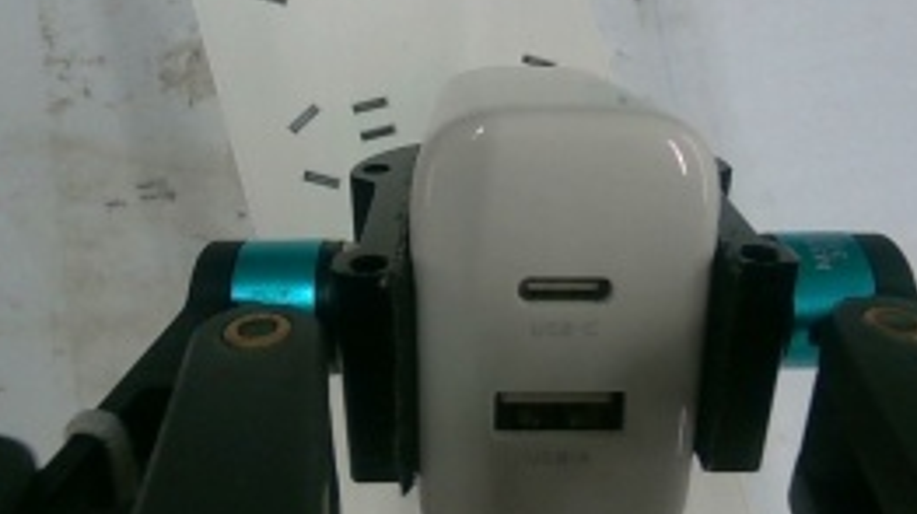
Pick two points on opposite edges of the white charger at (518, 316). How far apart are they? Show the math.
Physical size ≈ 3.4 cm
Opposite edges: (418, 316), (705, 316)
Size in pixels = 705 - 418 = 287 px
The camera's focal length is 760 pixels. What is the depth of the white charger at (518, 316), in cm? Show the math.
Distance from the camera = focal length * physical size / size in pixels = 760 * 3.4 / 287 = 9.0 cm
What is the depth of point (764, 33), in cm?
21.7
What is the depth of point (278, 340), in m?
0.076
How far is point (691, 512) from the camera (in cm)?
16.3
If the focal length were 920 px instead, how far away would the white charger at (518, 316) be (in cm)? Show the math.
Distance from the camera = focal length * physical size / size in pixels = 920 * 3.4 / 287 = 10.9 cm
